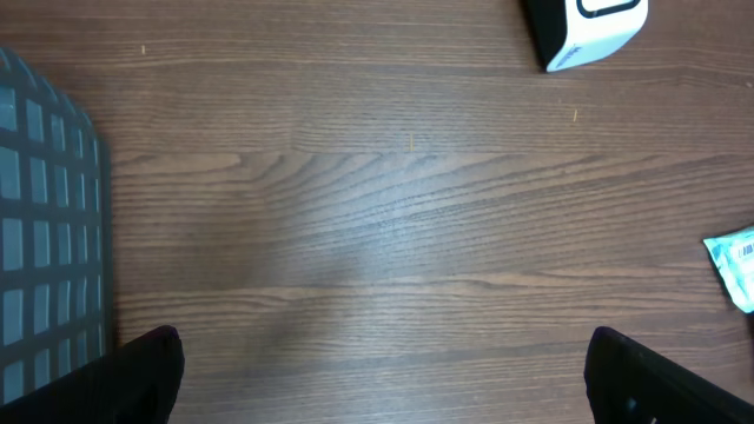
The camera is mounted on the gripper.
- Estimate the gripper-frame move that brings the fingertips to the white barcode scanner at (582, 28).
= right: 186 mm, up: 71 mm, forward: 316 mm
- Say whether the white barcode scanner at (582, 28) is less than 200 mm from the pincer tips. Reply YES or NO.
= NO
